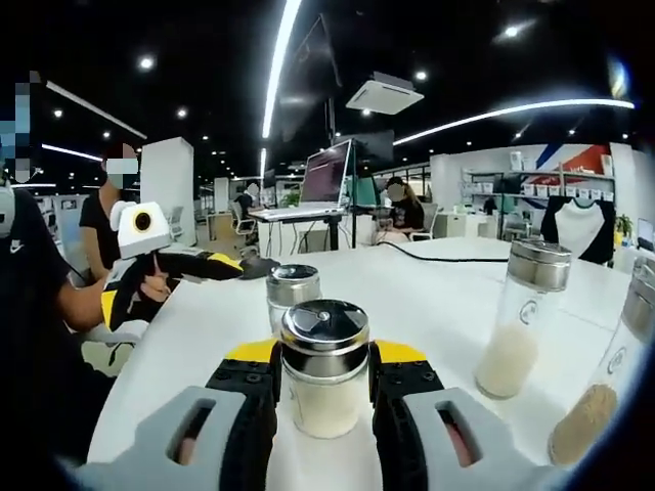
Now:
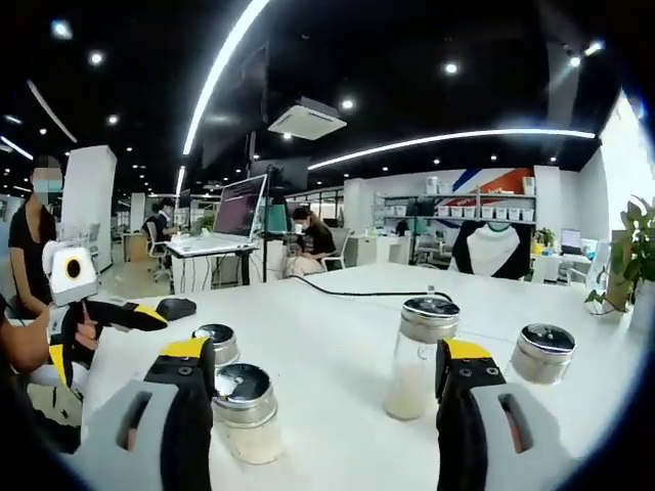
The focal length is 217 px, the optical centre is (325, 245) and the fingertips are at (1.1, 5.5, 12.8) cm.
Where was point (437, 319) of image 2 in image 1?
[550, 255]
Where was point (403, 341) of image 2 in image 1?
[510, 288]
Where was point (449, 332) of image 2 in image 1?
[562, 276]
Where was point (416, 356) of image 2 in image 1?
[517, 320]
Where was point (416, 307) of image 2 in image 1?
[526, 242]
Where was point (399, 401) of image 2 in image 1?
[495, 374]
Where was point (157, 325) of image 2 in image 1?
[231, 273]
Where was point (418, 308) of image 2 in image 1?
[528, 243]
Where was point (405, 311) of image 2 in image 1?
[516, 246]
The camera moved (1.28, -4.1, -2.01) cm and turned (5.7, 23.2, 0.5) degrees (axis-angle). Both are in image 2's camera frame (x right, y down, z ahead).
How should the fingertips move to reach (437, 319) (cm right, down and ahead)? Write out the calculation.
Same point in image 1: (550, 255)
Lens distortion: too large to triangulate
Depth: about 14.1 cm
Right of the camera: about 8.5 cm
Down from the camera: about 5.6 cm
Offset = (right, down, depth) - fingertips = (8.5, 5.6, 14.1) - (1.1, 5.5, 12.8) = (7.4, 0.1, 1.3) cm
Is that point where the fingertips would close? no
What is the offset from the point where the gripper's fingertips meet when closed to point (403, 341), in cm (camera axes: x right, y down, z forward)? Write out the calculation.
Same point in image 1: (510, 288)
Lens distortion: too large to triangulate
Depth: about 16.1 cm
Right of the camera: about 6.6 cm
Down from the camera: about 8.1 cm
Offset = (right, down, depth) - fingertips = (6.6, 8.1, 16.1) - (1.1, 5.5, 12.8) = (5.5, 2.6, 3.3) cm
Is that point where the fingertips would close? no
